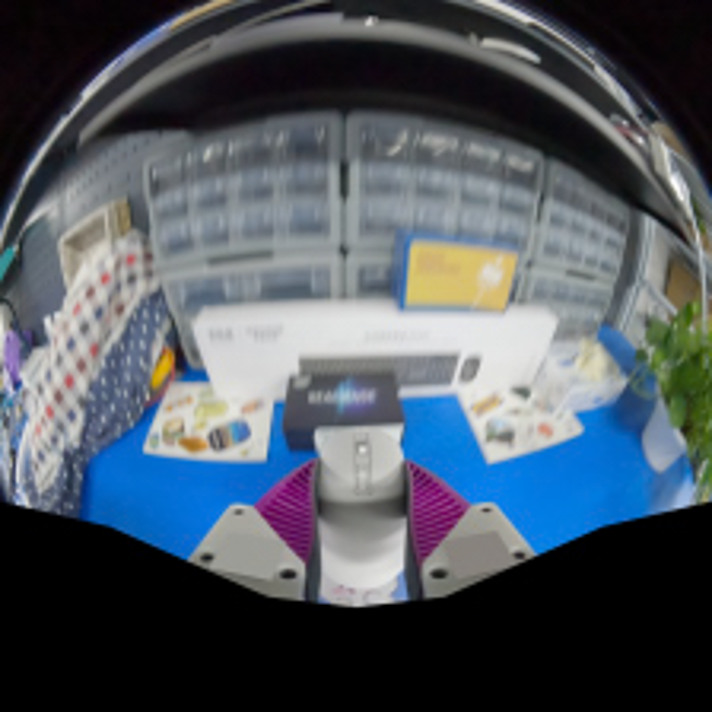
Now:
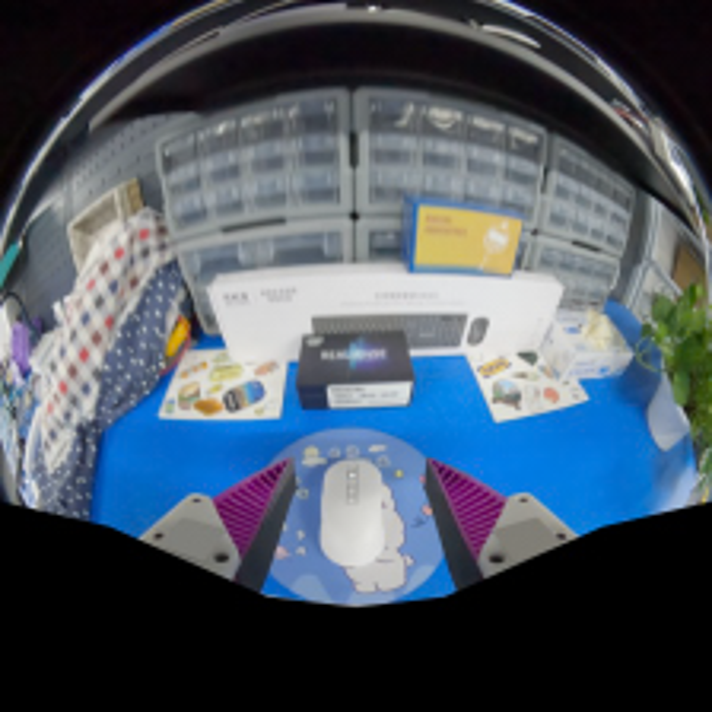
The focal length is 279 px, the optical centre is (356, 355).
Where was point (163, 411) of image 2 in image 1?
[147, 445]
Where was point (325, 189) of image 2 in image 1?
[314, 221]
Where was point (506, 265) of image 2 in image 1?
[500, 301]
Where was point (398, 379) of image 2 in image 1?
[388, 421]
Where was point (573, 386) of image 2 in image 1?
[568, 419]
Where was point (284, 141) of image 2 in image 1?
[273, 169]
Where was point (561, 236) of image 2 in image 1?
[554, 267]
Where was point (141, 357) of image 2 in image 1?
[125, 388]
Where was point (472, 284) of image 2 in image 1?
[464, 322]
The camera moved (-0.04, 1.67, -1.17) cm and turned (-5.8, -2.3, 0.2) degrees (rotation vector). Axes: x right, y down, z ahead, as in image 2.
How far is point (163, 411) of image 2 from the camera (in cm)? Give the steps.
In image 1: (147, 445)
Lens distortion: too large to triangulate
Depth by eye ≈ 34.8 cm
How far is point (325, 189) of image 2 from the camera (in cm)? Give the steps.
In image 1: (314, 221)
Lens distortion: too large to triangulate
Depth by eye ≈ 31.1 cm
